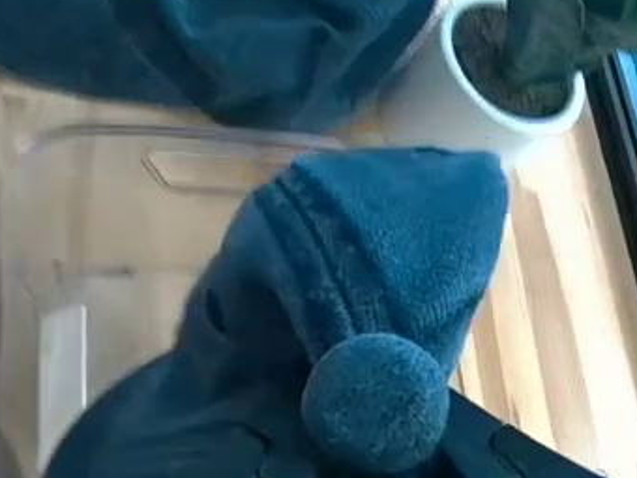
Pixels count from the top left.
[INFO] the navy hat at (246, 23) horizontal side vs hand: left
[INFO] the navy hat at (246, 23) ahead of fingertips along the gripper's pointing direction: 9.2 inches
